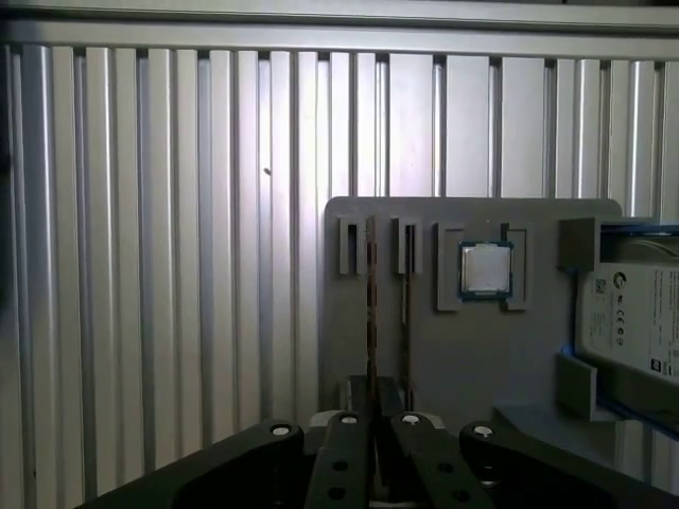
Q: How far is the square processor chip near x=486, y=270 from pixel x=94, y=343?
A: 264 millimetres
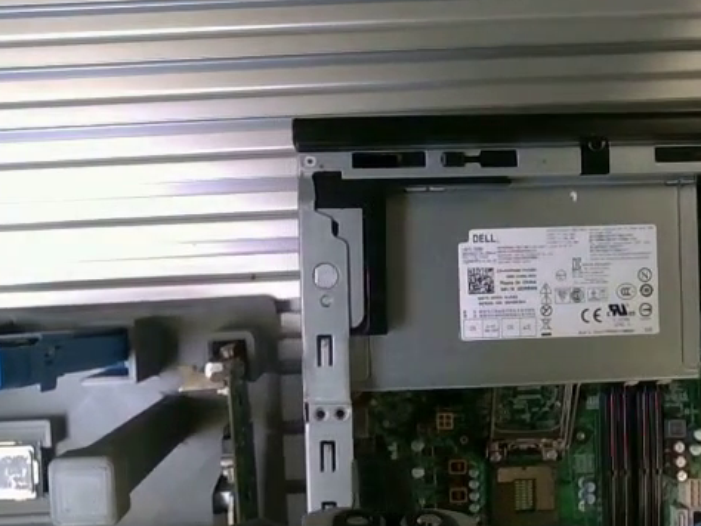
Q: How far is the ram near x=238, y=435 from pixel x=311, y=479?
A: 106 millimetres
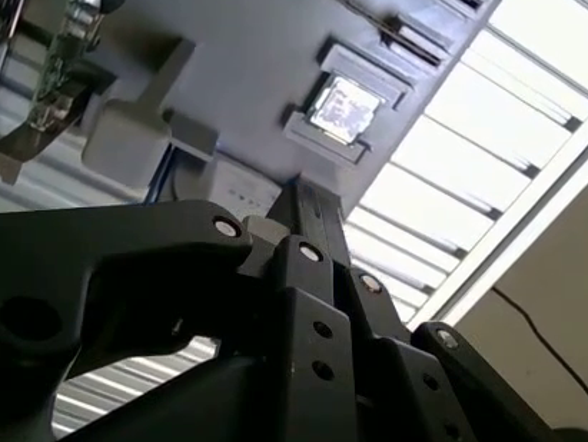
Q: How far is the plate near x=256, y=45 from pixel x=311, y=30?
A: 33 millimetres
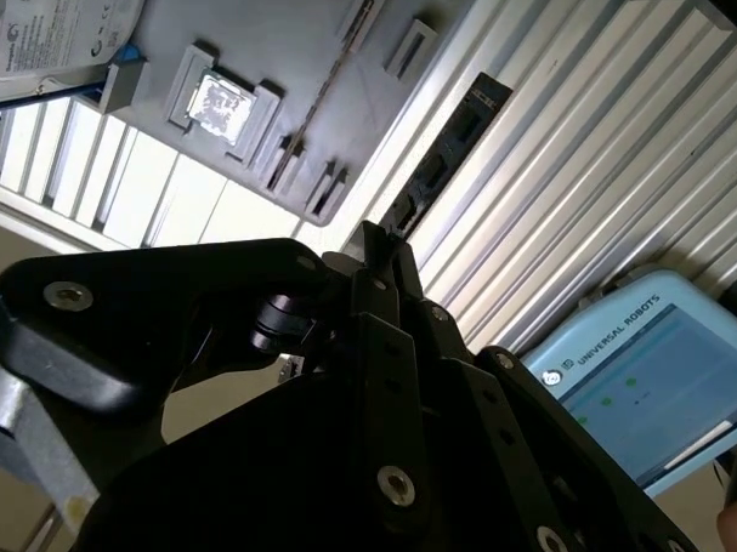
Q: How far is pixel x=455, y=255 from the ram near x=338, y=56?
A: 174 millimetres
